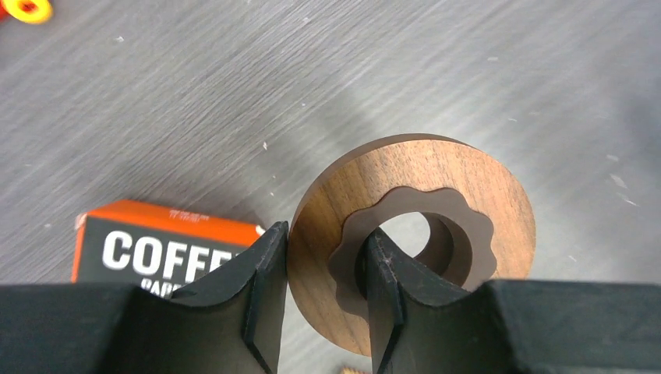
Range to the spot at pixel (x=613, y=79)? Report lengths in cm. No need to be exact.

Its depth is about 31 centimetres.

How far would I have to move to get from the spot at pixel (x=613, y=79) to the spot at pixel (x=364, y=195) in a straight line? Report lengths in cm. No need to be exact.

Straight line: 33 centimetres.

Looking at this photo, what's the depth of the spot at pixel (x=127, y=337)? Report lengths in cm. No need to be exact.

Close to 4 centimetres.

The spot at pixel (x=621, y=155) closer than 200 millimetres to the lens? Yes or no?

No.

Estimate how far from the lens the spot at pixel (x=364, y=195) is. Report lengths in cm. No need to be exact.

Close to 12 centimetres.

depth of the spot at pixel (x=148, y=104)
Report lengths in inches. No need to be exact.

Close to 11 inches.

